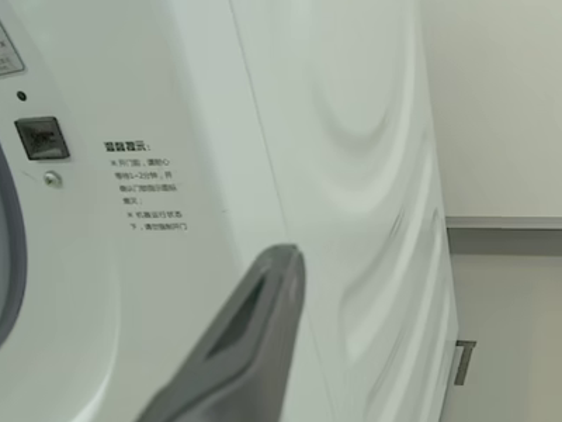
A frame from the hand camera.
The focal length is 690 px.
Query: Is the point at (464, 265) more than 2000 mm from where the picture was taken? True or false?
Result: false
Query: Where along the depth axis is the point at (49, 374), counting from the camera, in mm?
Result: 427 mm
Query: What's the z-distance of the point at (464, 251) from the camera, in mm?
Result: 1034 mm
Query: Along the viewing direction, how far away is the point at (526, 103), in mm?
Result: 848 mm
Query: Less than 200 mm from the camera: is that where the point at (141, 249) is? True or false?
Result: false
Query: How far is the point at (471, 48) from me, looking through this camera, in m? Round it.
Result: 0.84 m
